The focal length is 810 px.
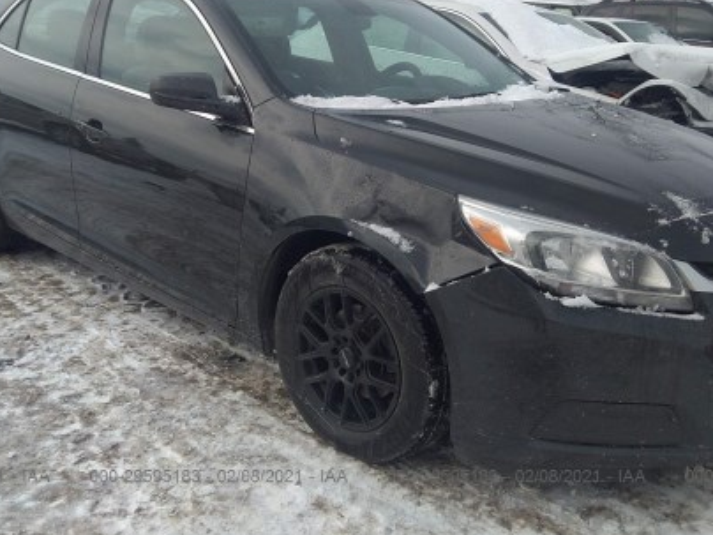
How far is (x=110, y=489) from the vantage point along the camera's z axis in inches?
104

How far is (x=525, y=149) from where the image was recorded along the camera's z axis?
2.64 m

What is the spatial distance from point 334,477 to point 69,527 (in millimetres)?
828

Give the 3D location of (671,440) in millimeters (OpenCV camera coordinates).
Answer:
(905, 497, 2321)

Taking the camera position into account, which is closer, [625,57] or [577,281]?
[577,281]

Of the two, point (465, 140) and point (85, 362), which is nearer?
point (465, 140)

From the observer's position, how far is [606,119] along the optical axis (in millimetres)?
3161

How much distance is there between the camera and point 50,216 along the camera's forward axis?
400cm

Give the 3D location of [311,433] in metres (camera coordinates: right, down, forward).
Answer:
(-0.16, 0.60, 2.97)

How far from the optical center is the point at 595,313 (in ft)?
7.34

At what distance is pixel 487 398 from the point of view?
2.37 meters

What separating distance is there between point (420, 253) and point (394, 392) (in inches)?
18.6

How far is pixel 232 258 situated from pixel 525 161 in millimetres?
1139

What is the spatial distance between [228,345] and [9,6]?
90.9 inches

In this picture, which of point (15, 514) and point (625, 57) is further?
point (625, 57)

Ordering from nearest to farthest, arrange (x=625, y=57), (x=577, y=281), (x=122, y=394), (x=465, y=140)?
(x=577, y=281) → (x=465, y=140) → (x=122, y=394) → (x=625, y=57)

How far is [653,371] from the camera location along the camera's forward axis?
2.25m

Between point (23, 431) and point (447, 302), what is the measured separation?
1.65 m

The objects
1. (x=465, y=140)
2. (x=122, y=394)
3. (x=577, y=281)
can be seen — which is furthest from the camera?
(x=122, y=394)

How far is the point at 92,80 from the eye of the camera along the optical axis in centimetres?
363

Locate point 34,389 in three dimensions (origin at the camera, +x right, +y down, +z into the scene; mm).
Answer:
(-1276, 483, 3262)

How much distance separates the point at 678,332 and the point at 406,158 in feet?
3.15

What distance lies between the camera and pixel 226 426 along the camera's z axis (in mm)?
3023
